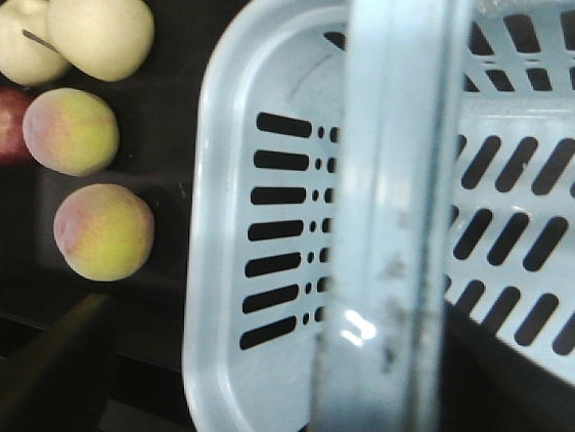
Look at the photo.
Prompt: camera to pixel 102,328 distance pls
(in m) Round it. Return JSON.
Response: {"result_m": 0.10}

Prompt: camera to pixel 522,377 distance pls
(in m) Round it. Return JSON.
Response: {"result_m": 0.09}

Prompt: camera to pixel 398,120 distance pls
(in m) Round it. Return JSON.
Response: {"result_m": 0.07}

